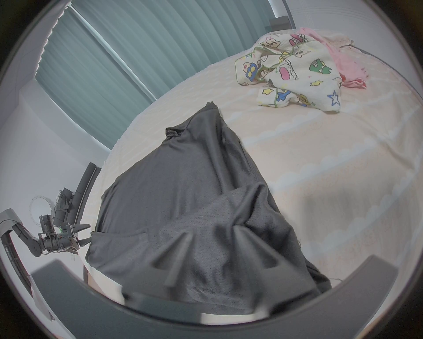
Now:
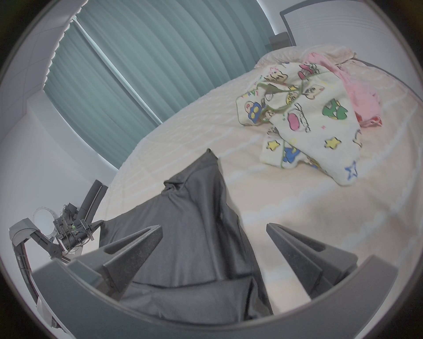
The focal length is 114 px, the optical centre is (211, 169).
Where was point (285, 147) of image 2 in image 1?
[277, 92]
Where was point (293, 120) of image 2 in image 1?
[284, 73]
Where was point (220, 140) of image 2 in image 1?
[219, 97]
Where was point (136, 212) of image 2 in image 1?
[134, 169]
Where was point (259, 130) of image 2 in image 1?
[255, 86]
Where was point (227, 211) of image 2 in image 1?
[229, 134]
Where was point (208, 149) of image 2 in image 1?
[208, 103]
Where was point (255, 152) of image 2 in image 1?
[252, 100]
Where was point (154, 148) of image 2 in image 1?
[151, 118]
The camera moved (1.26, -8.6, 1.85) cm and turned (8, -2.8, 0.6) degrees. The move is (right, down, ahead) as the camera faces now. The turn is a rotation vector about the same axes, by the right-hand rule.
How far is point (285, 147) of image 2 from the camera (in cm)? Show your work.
Match in image 1: (277, 92)
Lens distortion: too large to triangulate
Depth by eye ~ 16.3 cm
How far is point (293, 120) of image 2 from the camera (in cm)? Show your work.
Match in image 1: (284, 73)
Lens distortion: too large to triangulate
Depth by eye ~ 15.7 cm
